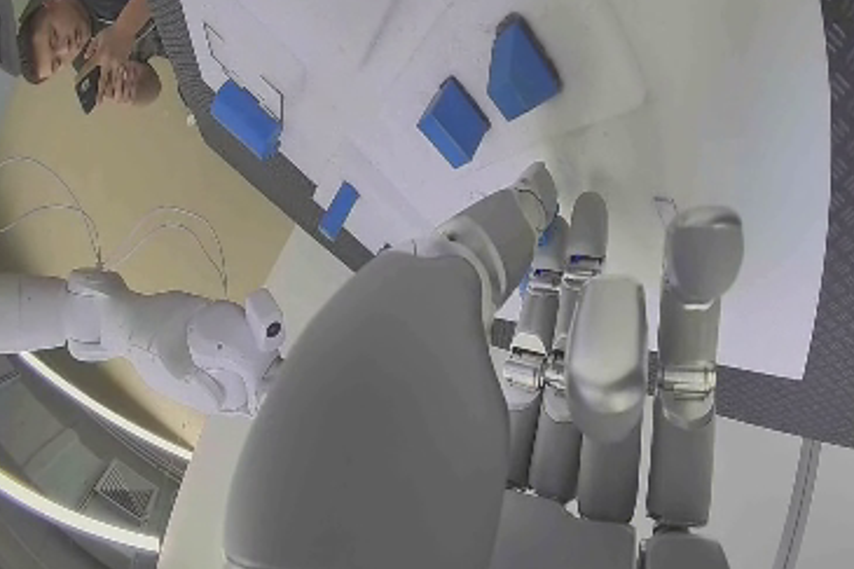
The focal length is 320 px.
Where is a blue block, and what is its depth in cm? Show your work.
Pixel: (522, 78)
Opposite edges: (496, 40), (536, 106)
Size in pixels = √((536 − 496)² + (106 − 40)²) = 77 px
Physical size ≈ 2.0 cm
Depth = focal length × physical size ÷ size in pixels = 320 × 2.0 ÷ 77 = 8.3 cm
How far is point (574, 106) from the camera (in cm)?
9.4
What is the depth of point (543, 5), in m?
0.072
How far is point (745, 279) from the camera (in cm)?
11.0
